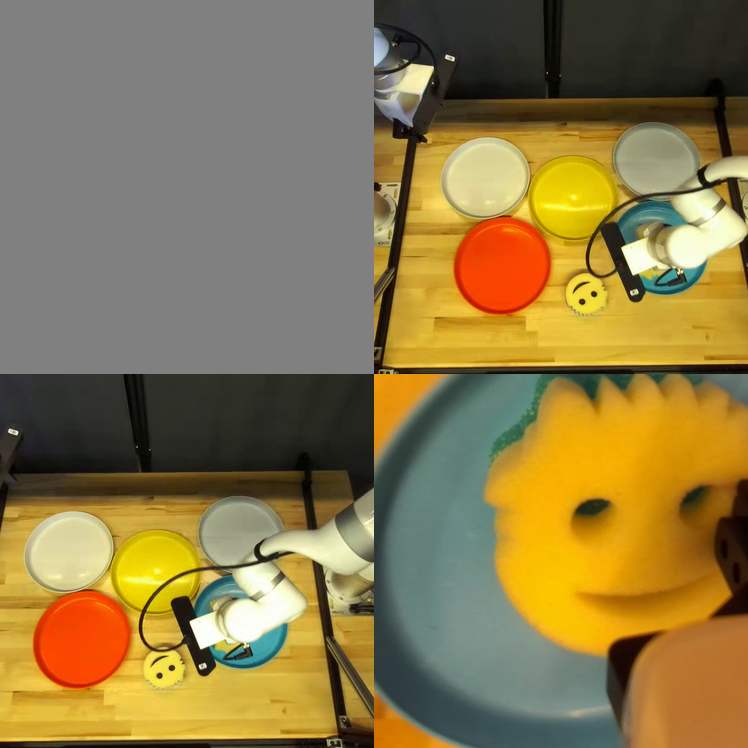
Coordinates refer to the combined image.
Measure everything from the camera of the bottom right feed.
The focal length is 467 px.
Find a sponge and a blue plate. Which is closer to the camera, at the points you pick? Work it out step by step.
Sponge: at (637, 543), depth ≈ 15.6 cm
Blue plate: at (420, 586), depth ≈ 19.4 cm
Compare the depths: 15.6 < 19.4
Closer: sponge
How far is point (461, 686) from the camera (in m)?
0.232
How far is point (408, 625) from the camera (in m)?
0.203
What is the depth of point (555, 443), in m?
0.133
